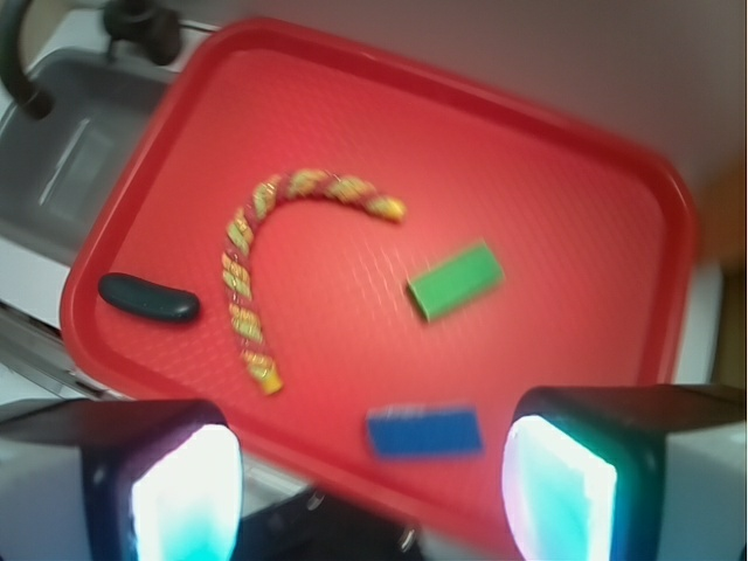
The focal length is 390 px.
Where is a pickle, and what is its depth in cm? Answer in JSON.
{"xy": [147, 299], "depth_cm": 25.4}
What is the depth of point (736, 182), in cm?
24.4
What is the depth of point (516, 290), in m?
0.271
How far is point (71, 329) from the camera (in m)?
0.257
